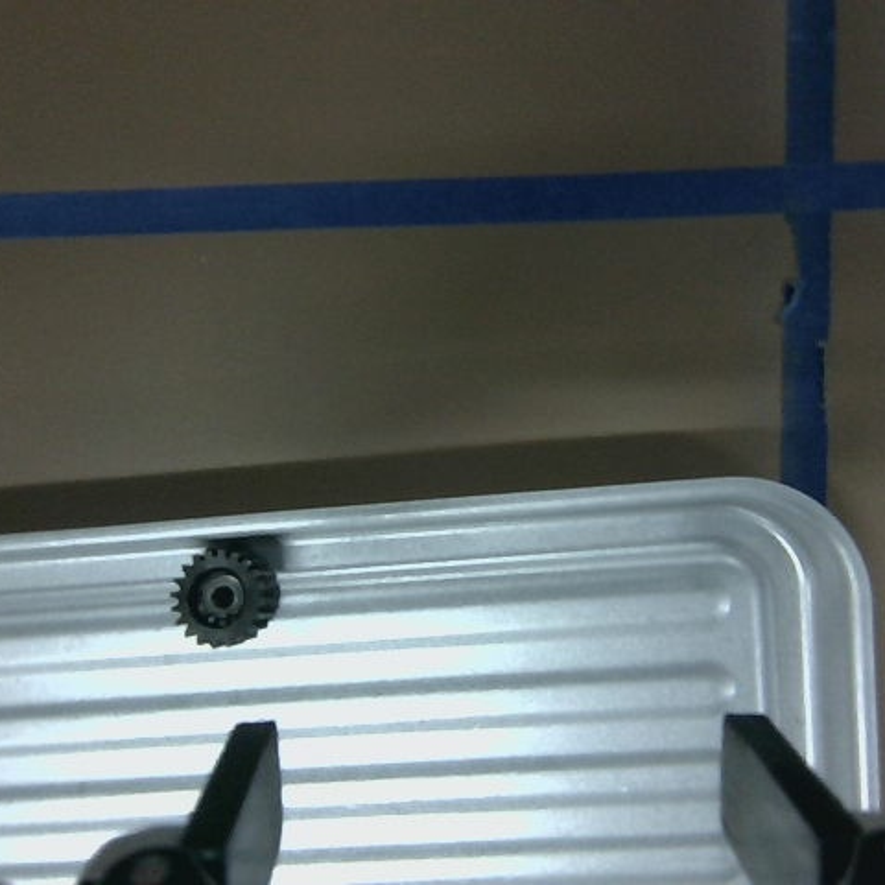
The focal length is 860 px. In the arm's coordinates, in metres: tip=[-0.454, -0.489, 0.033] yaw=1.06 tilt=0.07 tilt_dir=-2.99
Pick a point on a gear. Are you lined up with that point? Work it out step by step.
Gear: pixel (227, 598)
Where the gripper would land: (492, 686)
Offset right in the image ≈ -0.058 m
Offset up in the image ≈ 0.022 m
Image right, in the arm's axes = (cos(yaw), sin(yaw)) = (cos(1.06), sin(1.06)) = (0.489, 0.872)
Image up, in the arm's axes = (-sin(yaw), cos(yaw)) = (-0.872, 0.489)
Move = offset right × image right + offset up × image up = -0.058 × (0.489, 0.872) + 0.022 × (-0.872, 0.489) = (-0.048, -0.040) m
Target = tip + move = (-0.454, -0.489) + (-0.048, -0.040) = (-0.502, -0.529) m
Distance to move = √((-0.048)² + (-0.040)²) = 0.062 m
Lined up (within 0.02 m)? 0.062 ≥ 0.02, so no
